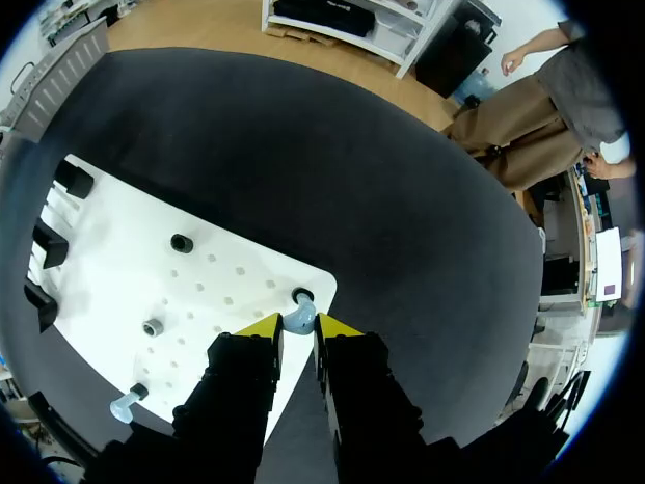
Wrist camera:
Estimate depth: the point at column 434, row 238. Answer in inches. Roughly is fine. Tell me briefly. Roughly 7 inches.
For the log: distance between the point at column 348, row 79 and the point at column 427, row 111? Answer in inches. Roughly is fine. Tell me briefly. Somewhere around 24 inches.
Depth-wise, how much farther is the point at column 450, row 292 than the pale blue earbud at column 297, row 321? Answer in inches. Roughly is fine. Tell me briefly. About 3 inches further away.
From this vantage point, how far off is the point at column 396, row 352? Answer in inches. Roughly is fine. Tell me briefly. It's about 6 inches away.
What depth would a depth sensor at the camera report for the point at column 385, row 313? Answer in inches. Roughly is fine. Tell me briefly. It's 6 inches away.
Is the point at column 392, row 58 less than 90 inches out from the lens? Yes.
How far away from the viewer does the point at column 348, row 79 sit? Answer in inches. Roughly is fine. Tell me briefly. I'd say 44 inches.
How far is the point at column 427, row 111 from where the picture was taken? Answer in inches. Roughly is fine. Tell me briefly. About 49 inches from the camera.
